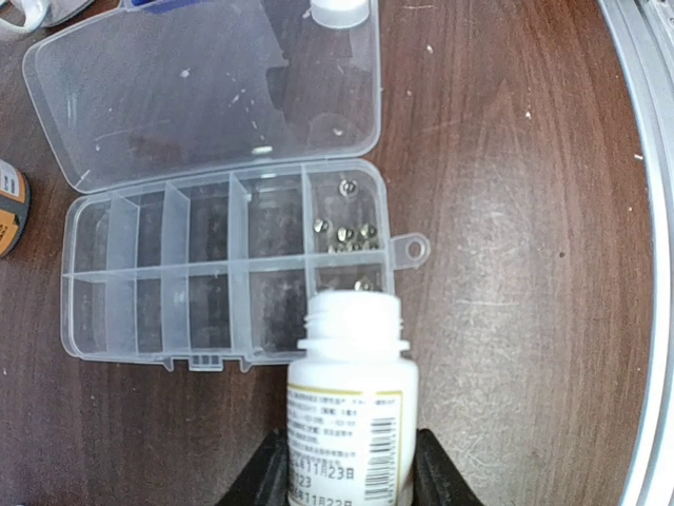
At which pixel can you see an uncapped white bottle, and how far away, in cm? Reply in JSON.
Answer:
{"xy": [348, 423], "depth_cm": 7.1}

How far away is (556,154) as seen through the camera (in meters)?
0.134

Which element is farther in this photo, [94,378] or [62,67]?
[94,378]

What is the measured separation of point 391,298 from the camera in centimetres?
8.6

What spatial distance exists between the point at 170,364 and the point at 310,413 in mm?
77

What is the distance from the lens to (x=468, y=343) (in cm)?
12.2

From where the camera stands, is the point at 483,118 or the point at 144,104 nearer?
the point at 144,104

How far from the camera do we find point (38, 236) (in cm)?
13.3

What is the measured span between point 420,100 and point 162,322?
13.9 cm

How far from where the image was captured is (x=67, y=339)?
4.90 inches

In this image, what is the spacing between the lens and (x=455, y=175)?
13.3 cm

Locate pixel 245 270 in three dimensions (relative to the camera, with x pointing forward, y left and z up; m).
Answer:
(0.127, 0.037, -0.002)

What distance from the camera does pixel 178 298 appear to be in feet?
0.414

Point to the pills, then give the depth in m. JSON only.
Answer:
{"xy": [344, 235], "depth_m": 0.128}

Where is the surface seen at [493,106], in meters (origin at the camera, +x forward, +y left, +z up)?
(0.138, -0.065, 0.069)

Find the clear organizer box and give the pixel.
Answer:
(212, 286)

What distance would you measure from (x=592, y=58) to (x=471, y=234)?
5.48 inches

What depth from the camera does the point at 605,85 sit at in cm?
14.0

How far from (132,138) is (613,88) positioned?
239 mm

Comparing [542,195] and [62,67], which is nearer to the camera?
[62,67]
